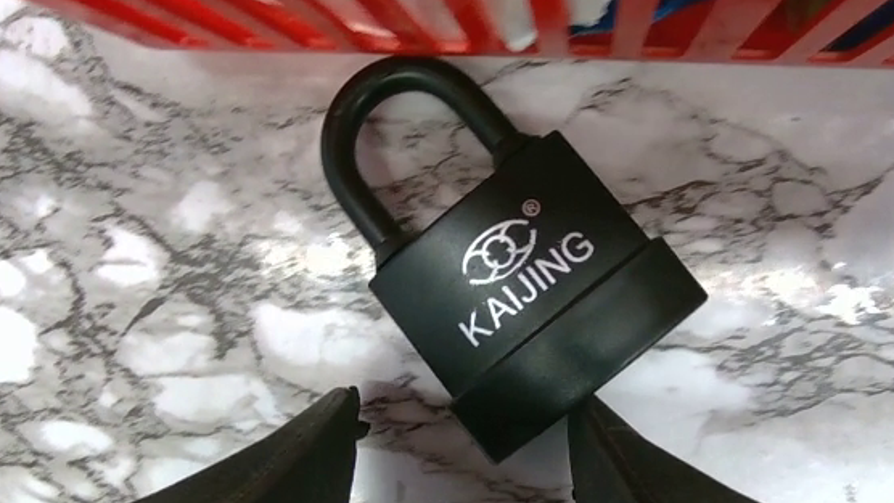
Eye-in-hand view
- Could you tell me how long the black Kajung padlock is in the real world in cm? Leave out the unit.
= 9.0
- Quick one: is the black Kajung padlock under 2 cm wide?
= no
- Distance of the black Kajung padlock from the lens in cm? Leave out the unit.
= 13.6
